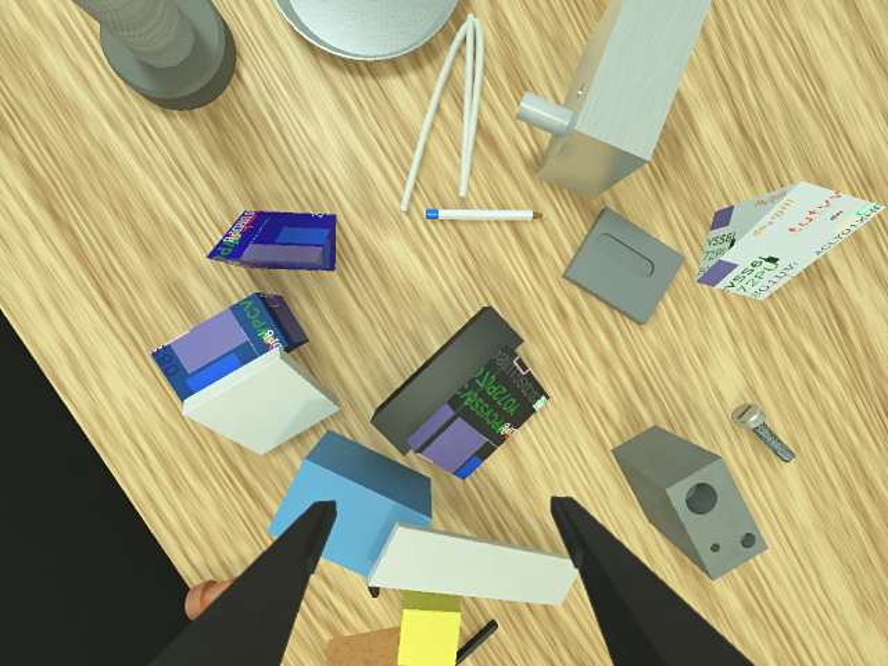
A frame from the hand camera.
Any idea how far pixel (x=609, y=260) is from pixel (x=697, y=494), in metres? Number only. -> 0.190
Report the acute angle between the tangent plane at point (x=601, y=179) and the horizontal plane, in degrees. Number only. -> 90
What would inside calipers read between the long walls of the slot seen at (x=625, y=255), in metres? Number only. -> 0.015
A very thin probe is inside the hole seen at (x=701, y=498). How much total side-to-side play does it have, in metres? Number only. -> 0.023
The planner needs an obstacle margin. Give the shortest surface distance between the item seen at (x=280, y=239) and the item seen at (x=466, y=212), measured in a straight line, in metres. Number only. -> 0.074
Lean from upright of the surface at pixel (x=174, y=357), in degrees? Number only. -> 90
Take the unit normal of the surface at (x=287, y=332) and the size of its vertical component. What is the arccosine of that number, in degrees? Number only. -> 89
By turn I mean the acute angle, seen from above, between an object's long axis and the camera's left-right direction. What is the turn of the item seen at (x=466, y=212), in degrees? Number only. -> 0
